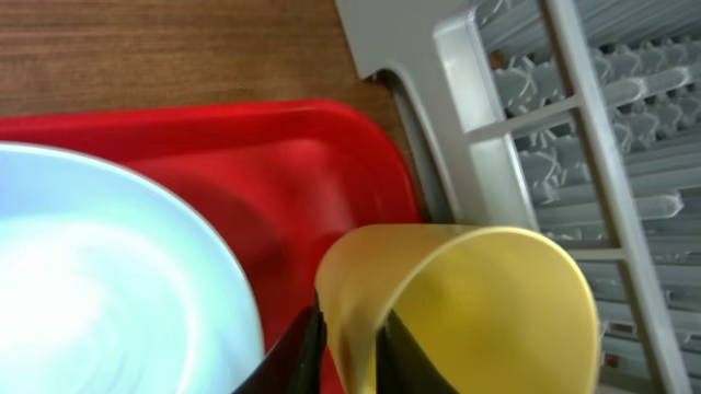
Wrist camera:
Check whether the distance from the camera to the surface at (505,155) is below 6 centimetres.
no
Give the depth of the surface at (71,87) relative to the camera. Use centimeters.
13.6 centimetres
Which is farther out, the surface at (191,54) or the surface at (551,199)?
the surface at (551,199)
Tell me the distance between the camera and the surface at (546,78). Use centimeters.
23.8 centimetres
From the camera, how far is the surface at (383,76) in centimeters?
20.6 centimetres
Estimate, in the real 3D scene, the distance from the surface at (191,195) to the surface at (191,54). Use centimeters.
6.5 centimetres
How far off is the surface at (191,195) from whoever took this picture in centimeters?
14.7 centimetres
